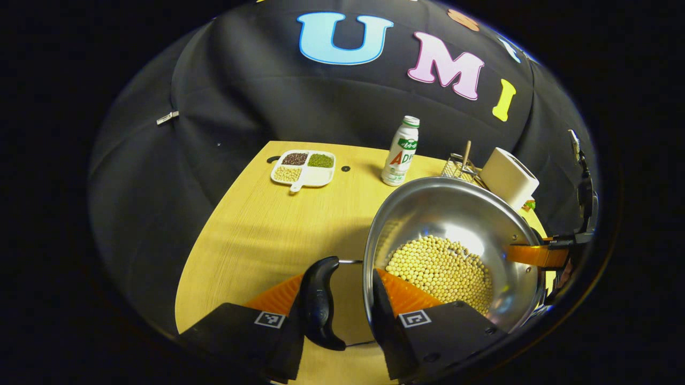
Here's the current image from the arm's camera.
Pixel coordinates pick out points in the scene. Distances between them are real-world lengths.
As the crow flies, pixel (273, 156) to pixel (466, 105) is 814 mm.
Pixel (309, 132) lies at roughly 591 mm from the camera.
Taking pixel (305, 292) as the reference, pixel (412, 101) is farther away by 441 mm.
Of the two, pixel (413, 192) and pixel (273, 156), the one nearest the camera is pixel (413, 192).
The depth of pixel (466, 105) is 493 mm.
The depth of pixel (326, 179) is 411 mm.
